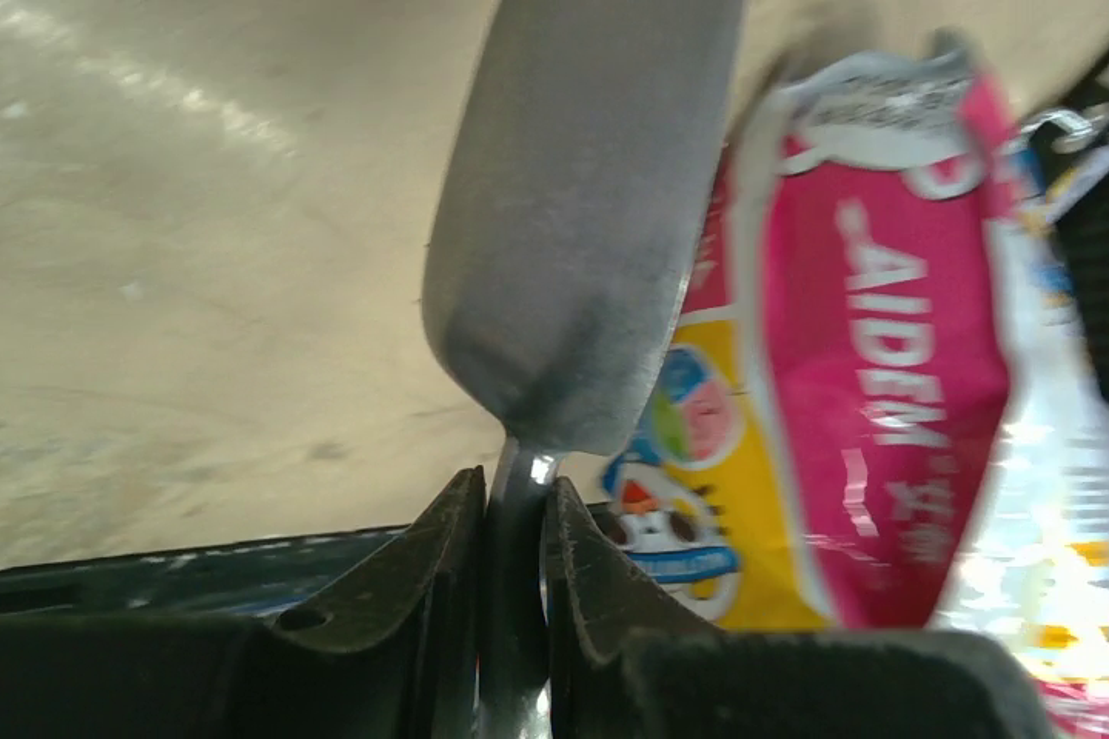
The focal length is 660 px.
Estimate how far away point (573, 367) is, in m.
0.115
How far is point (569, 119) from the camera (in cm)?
11.0
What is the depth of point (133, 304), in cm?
20.0
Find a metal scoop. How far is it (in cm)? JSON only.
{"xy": [579, 177], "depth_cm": 11.0}
